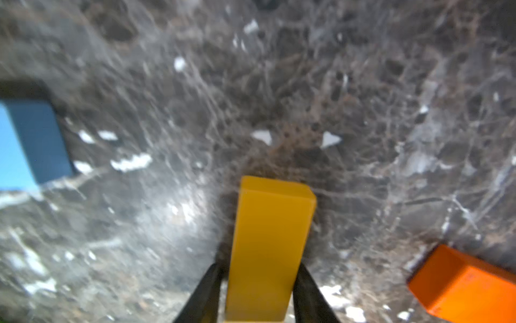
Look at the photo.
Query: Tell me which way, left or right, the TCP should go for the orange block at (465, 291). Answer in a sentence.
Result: Horizontally, the orange block at (465, 291) is offset from the gripper to the right.
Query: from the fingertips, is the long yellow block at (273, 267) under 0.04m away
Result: Yes
